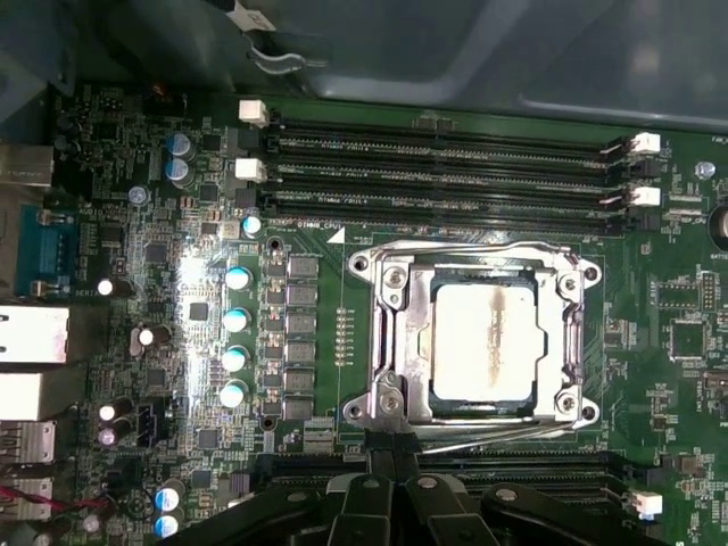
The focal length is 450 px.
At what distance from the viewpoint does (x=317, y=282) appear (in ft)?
0.57

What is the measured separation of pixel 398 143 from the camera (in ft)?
0.57

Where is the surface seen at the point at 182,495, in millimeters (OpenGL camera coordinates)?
(-65, -78, -161)

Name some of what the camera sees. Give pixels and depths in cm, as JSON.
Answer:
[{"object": "cpu", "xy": [485, 342], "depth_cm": 17.1}, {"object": "green motherboard", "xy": [205, 228], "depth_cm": 16.8}]

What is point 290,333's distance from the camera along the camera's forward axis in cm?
16.5

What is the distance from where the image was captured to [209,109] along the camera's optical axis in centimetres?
17.1

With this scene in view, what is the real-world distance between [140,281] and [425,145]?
0.12m

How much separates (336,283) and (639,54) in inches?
4.96

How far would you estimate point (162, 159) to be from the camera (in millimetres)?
167

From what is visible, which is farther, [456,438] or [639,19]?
[456,438]

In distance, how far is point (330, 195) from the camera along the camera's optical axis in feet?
0.57

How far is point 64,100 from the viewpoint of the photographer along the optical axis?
16.4 cm

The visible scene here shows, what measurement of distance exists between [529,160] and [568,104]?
0.03 metres

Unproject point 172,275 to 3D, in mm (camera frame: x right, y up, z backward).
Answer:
(-71, 1, -166)

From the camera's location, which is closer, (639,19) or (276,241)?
(639,19)

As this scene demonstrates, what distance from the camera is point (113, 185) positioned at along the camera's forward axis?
0.17 metres

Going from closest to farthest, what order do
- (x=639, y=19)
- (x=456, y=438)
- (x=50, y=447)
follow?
(x=639, y=19)
(x=50, y=447)
(x=456, y=438)

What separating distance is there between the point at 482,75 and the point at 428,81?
0.02 m
